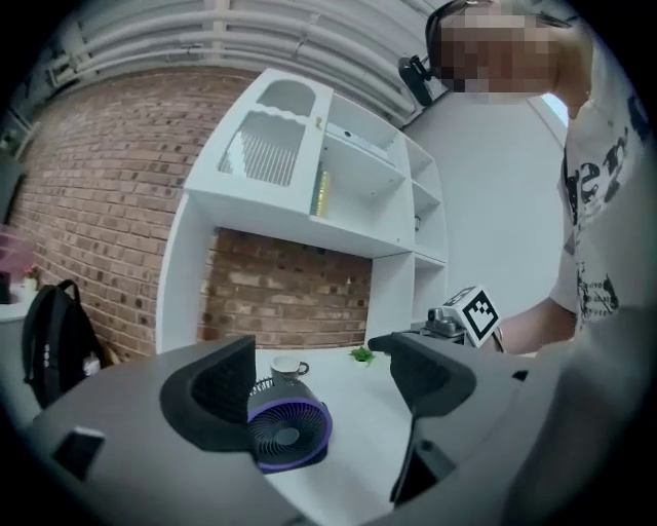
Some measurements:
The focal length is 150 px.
### Distance of the spot at <432, 152> from the lens? Reply in plain English.
Maybe 36.3 inches.

### Distance of the spot at <307, 266> from the lens? Reply in plain English.
Maybe 28.1 inches.

### Distance of the spot at <361, 123> from the lens? Reply in plain English.
Maybe 25.1 inches.

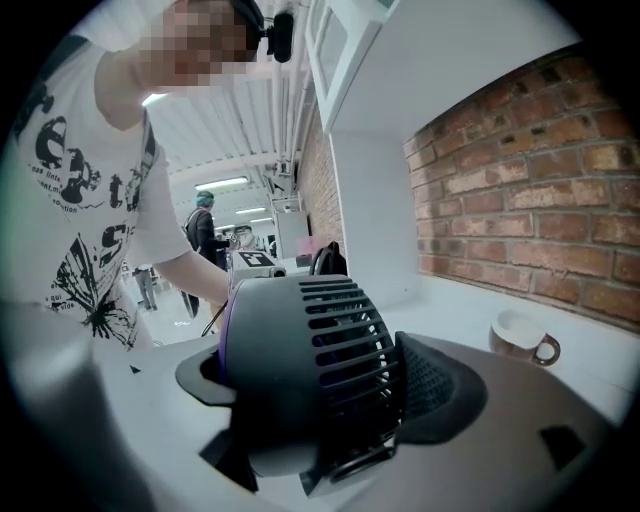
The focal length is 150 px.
### Distance of the spot at <308, 214> from the lens? Reply in plain English.
Maybe 108.5 inches.

### Distance of the spot at <327, 119> from the lens? Reply in plain English.
Maybe 12.1 inches.

### Distance of the spot at <298, 165> from the lens? Reply in plain English.
Maybe 121.1 inches.

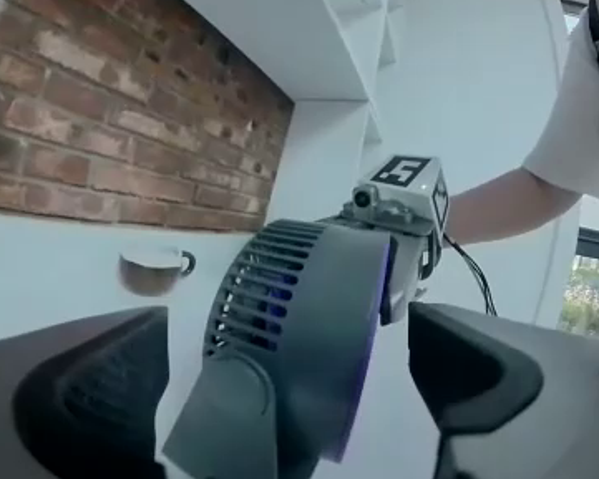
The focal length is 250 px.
### Distance of the spot at <213, 259> from the lens? Reply in plain English.
Maybe 21.2 inches.

### Distance of the spot at <412, 362> from the lens? Reply in plain English.
Maybe 4.3 inches.

### Distance of the spot at <112, 304> from the lens? Reply in plain English.
Maybe 13.3 inches.

